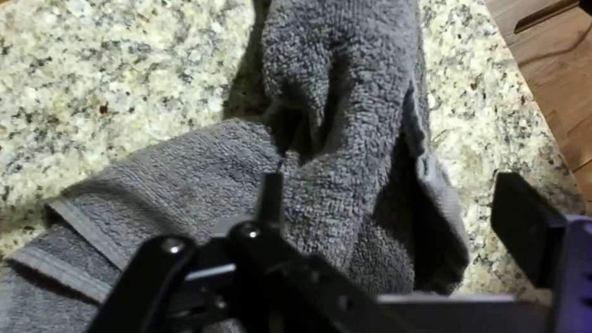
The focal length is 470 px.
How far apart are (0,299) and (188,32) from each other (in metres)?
0.184

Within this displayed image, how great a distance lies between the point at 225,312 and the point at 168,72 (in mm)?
207

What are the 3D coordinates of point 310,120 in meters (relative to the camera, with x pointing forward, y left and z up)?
(0.231, -0.007, 0.023)

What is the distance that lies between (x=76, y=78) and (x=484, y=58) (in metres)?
0.275

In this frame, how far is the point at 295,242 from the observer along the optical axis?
0.705ft

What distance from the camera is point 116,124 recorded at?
0.935ft

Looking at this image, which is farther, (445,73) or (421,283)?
(445,73)

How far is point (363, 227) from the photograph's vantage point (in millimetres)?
253

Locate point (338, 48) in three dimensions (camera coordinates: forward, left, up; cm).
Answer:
(21.2, -2.0, 5.4)

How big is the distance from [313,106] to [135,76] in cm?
12.8

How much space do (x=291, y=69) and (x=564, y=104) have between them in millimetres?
1344

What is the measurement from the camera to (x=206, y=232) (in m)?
0.248

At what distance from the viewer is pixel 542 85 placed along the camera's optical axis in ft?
4.283

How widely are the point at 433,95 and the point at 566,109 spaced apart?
3.950ft

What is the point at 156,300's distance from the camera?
0.094 metres

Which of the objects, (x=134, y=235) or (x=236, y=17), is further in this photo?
(x=236, y=17)

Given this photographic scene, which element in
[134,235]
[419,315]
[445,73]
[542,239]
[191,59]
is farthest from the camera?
[445,73]

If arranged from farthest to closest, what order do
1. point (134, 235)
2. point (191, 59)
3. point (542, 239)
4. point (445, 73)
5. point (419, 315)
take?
point (445, 73) → point (191, 59) → point (134, 235) → point (542, 239) → point (419, 315)

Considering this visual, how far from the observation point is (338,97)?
0.216m

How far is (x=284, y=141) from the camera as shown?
25.7 centimetres

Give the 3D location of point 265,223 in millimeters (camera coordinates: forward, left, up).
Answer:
(127, 8, -15)

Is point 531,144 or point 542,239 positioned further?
point 531,144

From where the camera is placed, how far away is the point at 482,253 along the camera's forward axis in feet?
1.085
